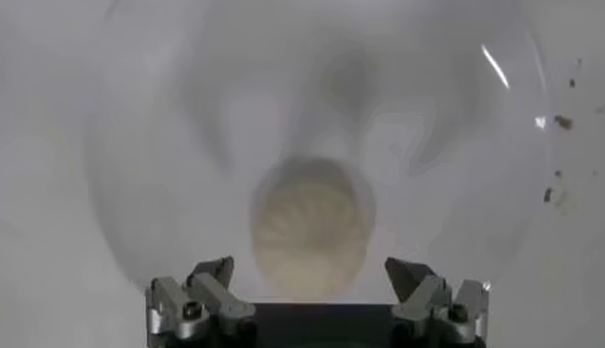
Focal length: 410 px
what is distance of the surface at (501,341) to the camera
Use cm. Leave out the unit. 31.8
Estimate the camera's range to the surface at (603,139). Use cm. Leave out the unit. 31.1
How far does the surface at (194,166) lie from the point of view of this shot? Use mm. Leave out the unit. 277
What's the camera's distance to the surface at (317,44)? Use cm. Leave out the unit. 27.9
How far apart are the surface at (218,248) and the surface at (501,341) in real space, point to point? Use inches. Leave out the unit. 9.1
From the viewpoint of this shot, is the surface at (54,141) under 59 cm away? Yes
